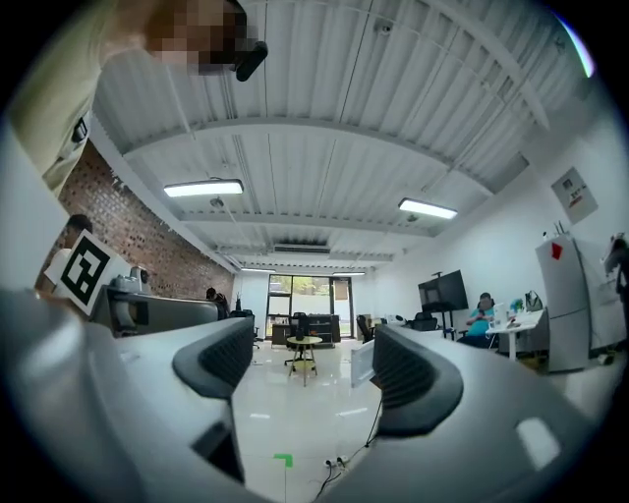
Range to the spot at pixel (362, 112)?
(A) 1.33 m (B) 2.10 m
Answer:
(A) 1.33 m
Compute the depth of the spot at pixel (251, 290) in camera coordinates.
(A) 6.85 m (B) 4.84 m (C) 9.69 m
Answer:
(B) 4.84 m
dist the spot at pixel (339, 222) to the spot at pixel (362, 112)?
(A) 1.05 m (B) 7.92 m (C) 4.04 m (D) 2.06 m
Answer:
(D) 2.06 m
what depth is the spot at pixel (339, 222) at
(A) 2.01 m (B) 3.10 m
Answer:
(B) 3.10 m
distance from camera to the spot at pixel (239, 217)?
(A) 0.63 m (B) 1.37 m (C) 2.96 m
Answer:
(C) 2.96 m
